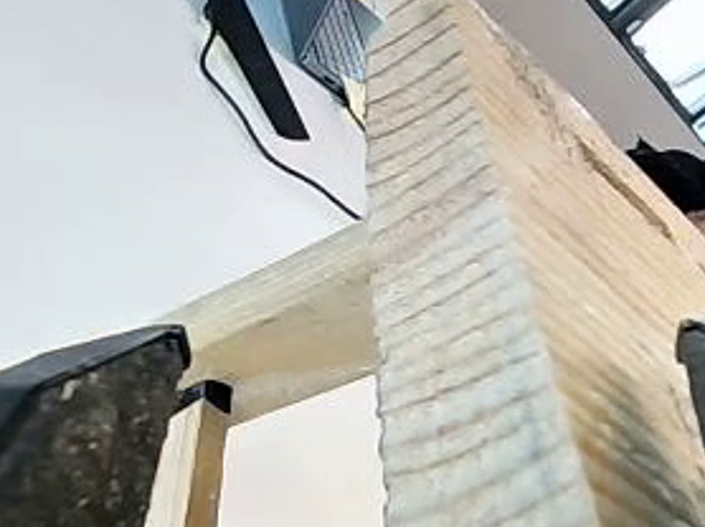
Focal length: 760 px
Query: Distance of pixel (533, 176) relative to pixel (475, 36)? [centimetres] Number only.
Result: 4.5
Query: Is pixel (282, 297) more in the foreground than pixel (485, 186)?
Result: no
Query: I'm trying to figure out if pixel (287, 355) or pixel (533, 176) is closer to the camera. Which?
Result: pixel (533, 176)
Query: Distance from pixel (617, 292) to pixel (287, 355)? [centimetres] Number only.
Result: 9.6
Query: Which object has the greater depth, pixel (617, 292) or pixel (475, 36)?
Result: pixel (475, 36)
